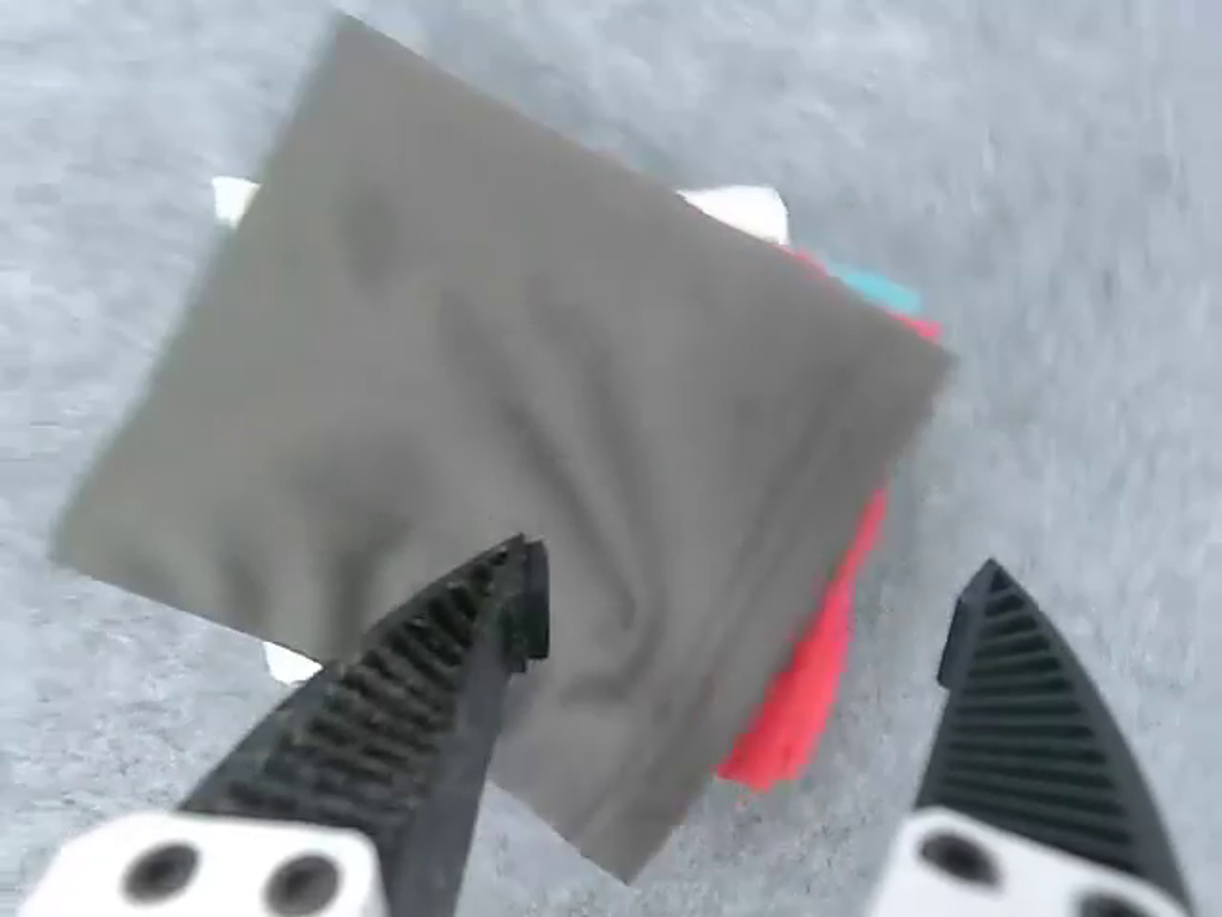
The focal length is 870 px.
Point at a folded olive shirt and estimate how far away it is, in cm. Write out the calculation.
Location: (499, 402)
Edges: (201, 283), (807, 623)
Span in pixels = √((807 − 201)² + (623 − 283)²) = 695 px
Real span ≈ 16.9 cm
Distance = focal length × real span / span in pixels = 870 × 16.9 / 695 = 21.2 cm
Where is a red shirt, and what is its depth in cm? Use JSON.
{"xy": [812, 690], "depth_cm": 22.5}
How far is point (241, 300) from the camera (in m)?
0.211
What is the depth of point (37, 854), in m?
0.266
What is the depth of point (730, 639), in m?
0.212
